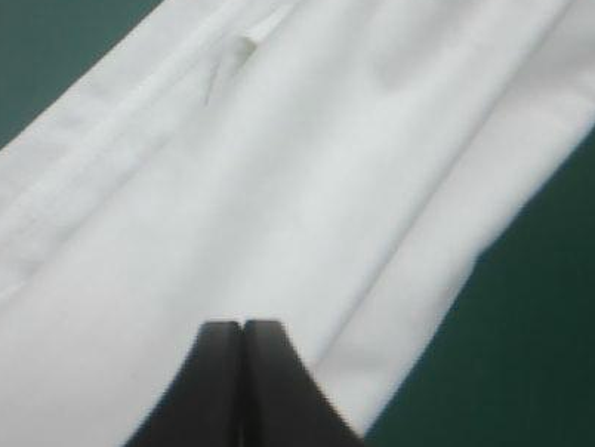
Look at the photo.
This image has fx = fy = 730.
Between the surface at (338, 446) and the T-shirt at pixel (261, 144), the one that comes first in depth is the surface at (338, 446).
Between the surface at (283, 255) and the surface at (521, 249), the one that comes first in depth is the surface at (283, 255).
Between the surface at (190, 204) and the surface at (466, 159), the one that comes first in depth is the surface at (190, 204).
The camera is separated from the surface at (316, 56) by 25.6 centimetres.
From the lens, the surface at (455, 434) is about 26.4 centimetres away.
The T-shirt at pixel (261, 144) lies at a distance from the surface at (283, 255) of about 3.8 centimetres.
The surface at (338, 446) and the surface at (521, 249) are 21.6 centimetres apart.
